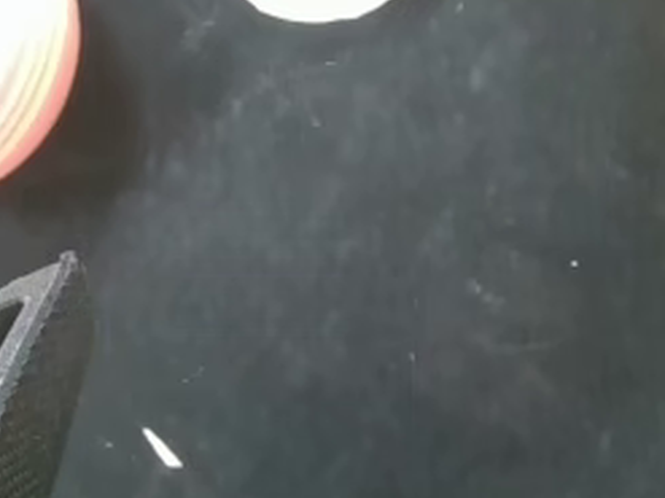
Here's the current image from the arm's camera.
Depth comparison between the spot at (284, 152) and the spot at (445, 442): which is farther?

I'd go with the spot at (284, 152).

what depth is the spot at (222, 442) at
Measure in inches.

The depth is 12.5 in.

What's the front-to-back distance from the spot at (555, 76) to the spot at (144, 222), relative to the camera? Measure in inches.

I'd say 2.3 in.

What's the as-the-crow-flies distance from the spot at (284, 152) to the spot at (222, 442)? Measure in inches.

That's roughly 4.4 in.

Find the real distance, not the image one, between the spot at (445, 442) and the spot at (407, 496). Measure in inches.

The distance is about 0.9 in.

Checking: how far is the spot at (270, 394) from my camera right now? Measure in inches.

It's 12.4 in away.

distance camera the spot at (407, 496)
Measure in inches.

It's roughly 11.2 in from the lens.

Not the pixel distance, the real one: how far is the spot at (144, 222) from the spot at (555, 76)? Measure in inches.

Roughly 6.6 in in a straight line.

